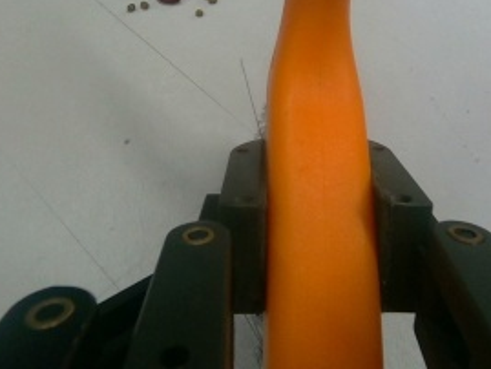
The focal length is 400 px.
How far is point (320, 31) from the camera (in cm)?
10.2
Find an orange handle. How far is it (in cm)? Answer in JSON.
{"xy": [323, 329], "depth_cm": 7.1}
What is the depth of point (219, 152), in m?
0.196
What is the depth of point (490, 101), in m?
0.223
